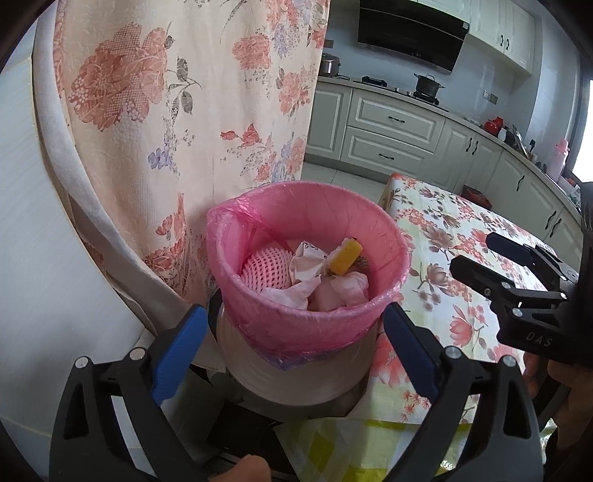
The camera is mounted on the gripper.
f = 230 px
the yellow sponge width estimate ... 32 millimeters
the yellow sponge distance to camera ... 317 millimeters
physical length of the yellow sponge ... 57 millimeters
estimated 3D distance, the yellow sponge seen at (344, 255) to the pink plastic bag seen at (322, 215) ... 98 millimeters
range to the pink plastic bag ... 387 millimeters
